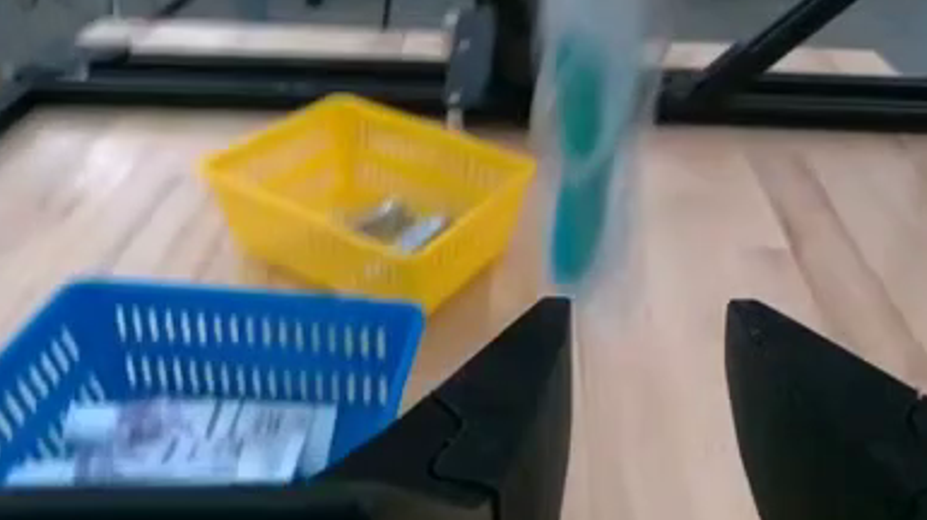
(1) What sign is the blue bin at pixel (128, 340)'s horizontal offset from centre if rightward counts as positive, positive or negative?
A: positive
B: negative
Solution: B: negative
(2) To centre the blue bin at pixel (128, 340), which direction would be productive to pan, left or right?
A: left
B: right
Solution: A: left
